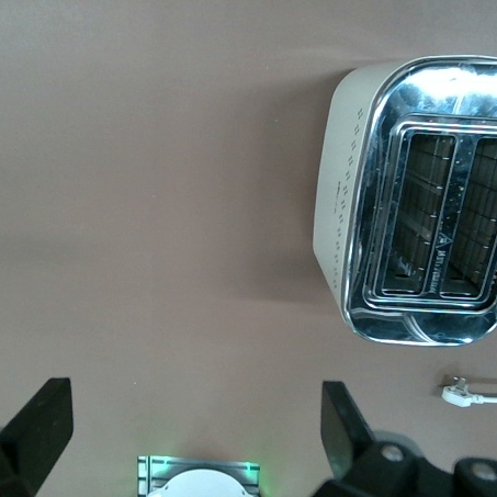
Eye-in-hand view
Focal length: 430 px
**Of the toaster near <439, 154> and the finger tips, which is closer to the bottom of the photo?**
The finger tips.

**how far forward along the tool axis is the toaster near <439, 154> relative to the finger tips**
7.5 inches.

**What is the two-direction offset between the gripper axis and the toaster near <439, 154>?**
7.2 inches right and 4.1 inches up.

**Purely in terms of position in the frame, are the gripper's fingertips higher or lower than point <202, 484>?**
Higher.

